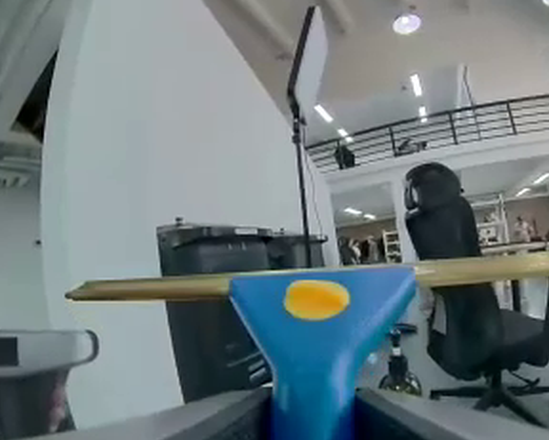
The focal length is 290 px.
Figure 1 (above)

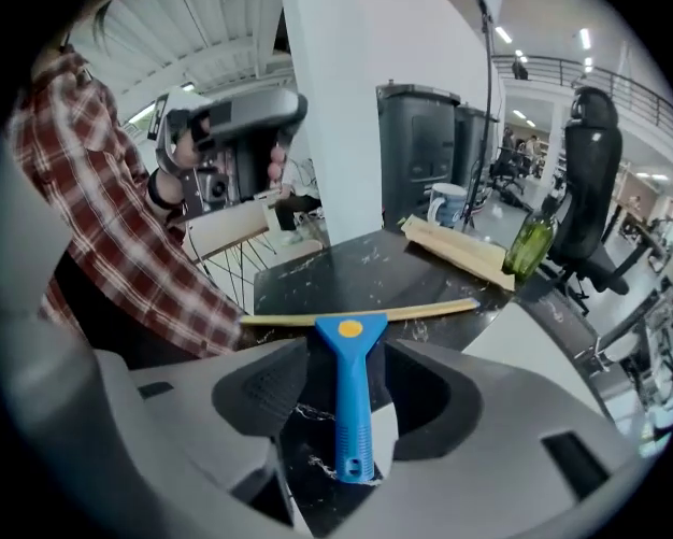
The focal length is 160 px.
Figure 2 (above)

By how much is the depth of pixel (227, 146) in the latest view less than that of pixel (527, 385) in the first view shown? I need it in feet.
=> 2.4
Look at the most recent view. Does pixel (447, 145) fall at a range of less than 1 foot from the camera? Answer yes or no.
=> no
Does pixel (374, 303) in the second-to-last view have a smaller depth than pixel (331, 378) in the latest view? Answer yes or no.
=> yes
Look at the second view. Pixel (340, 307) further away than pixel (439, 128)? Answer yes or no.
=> no
